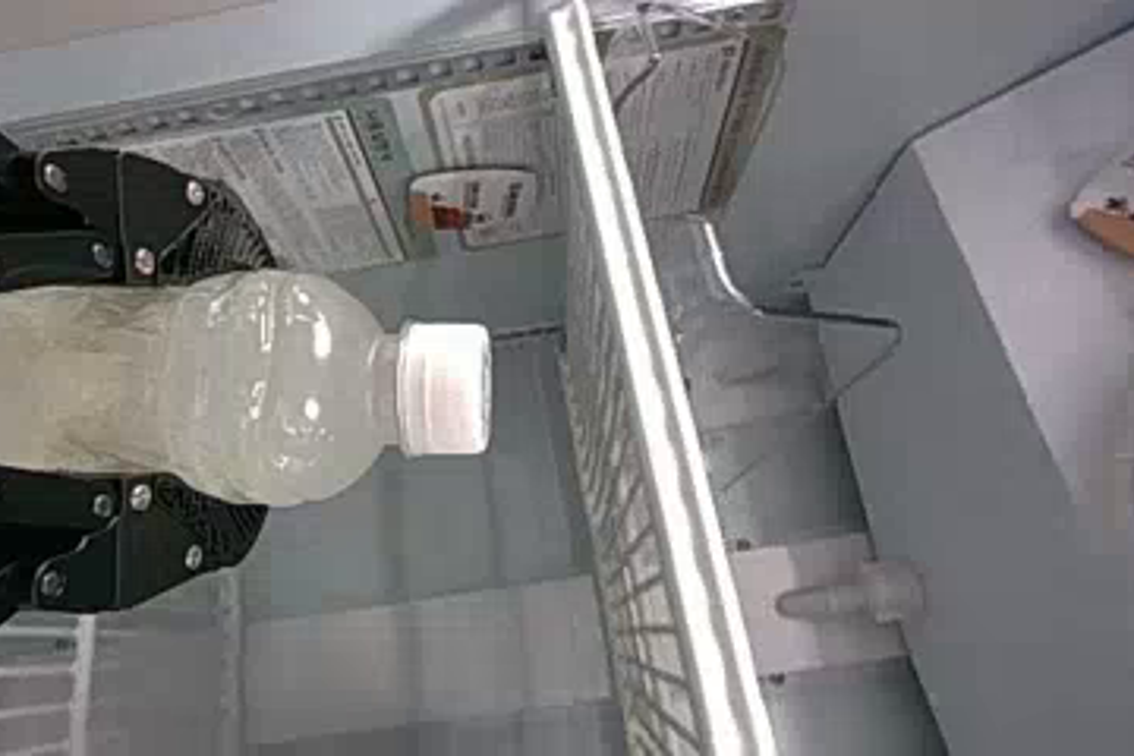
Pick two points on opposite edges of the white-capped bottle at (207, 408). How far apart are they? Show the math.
Actual span ~ 4.7 cm
Edge pixels: (205, 493), (211, 279)
Span in the image = sqrt((211 - 205)**2 + (493 - 279)**2) = 214 px
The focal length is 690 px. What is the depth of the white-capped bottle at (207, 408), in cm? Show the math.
Distance from the camera = focal length * actual span / span in the image = 690 * 4.7 / 214 = 15.2 cm
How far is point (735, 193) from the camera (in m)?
0.410
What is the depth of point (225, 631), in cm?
49.8
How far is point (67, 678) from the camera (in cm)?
33.1
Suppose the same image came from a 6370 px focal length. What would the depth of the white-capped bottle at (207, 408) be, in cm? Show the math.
Distance from the camera = focal length * actual span / span in the image = 6370 * 4.7 / 214 = 139.9 cm
